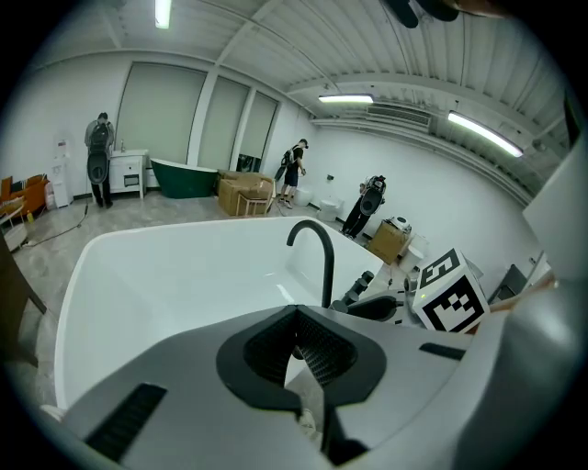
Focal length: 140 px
<question>Quick one: the spot at (x=238, y=137) nearer the lens than the spot at (x=225, y=195)?</question>
<answer>No.</answer>
<question>What's the depth to the spot at (x=204, y=121) in m? A rough figure will do. Answer in a sentence.</question>
<answer>The spot at (x=204, y=121) sits 2.1m from the camera.</answer>
<question>In this picture, how far from the camera is the spot at (x=199, y=127) in m? A rough figure will do. Answer in a sentence.</question>
<answer>The spot at (x=199, y=127) appears at a camera distance of 2.1m.</answer>
